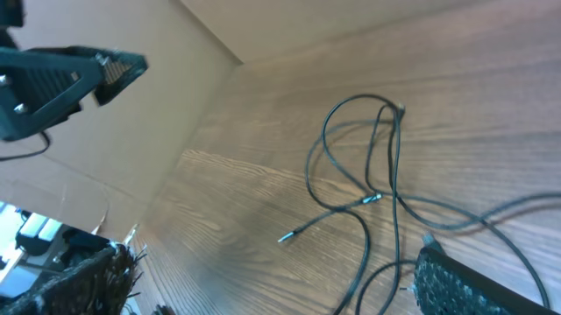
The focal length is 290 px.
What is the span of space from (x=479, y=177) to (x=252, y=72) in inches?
30.32

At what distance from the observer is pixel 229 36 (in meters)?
0.965

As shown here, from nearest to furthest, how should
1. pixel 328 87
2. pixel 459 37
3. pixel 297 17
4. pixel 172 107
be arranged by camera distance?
pixel 459 37 → pixel 328 87 → pixel 297 17 → pixel 172 107

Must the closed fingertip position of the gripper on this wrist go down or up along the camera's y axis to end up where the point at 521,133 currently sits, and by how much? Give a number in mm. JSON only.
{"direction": "up", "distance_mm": 61}

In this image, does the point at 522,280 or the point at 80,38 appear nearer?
the point at 522,280

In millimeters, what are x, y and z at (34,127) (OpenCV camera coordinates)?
(-181, -21, 210)

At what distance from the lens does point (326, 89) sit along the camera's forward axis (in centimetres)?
63.1

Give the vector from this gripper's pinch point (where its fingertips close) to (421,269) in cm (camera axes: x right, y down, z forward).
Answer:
(4.6, 0.2, -0.3)

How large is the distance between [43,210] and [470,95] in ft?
3.370

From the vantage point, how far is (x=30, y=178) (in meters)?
0.761

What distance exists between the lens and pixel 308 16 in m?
0.704

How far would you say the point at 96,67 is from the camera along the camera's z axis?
0.701 feet

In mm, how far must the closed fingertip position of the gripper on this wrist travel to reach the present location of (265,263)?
421

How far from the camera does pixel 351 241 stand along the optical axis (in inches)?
15.86

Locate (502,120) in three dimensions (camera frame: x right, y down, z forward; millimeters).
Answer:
(279, -44, 351)

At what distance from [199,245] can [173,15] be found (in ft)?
2.519

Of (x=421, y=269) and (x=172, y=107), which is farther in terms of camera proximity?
(x=172, y=107)

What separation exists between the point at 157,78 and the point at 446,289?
1020mm

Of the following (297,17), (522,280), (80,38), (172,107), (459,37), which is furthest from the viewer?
(172,107)

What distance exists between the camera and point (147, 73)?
0.923 metres

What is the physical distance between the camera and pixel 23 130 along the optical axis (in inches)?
8.19

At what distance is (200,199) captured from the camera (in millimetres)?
754

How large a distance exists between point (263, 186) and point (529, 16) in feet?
1.667

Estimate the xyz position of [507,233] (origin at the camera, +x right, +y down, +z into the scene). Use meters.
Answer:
(0.236, 0.080, 0.291)

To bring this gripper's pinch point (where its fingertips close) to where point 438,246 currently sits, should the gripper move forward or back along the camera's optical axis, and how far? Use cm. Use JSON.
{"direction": "forward", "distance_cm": 22.9}

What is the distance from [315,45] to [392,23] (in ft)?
0.738

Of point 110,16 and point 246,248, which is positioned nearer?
point 246,248
